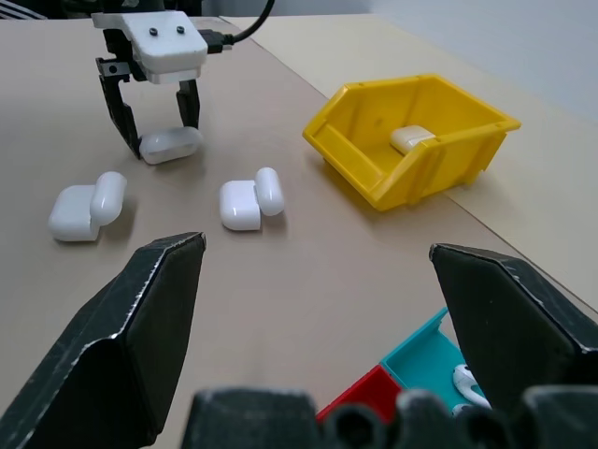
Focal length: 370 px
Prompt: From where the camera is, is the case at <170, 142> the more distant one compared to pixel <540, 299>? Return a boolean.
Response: true

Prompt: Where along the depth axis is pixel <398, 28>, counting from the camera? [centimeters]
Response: 77.7 centimeters

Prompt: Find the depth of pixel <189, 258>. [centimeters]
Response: 8.7 centimeters

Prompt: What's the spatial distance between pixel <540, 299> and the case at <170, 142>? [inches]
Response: 12.2 inches

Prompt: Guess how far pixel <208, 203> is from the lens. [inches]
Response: 12.0 inches

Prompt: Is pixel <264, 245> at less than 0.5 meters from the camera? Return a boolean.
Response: true

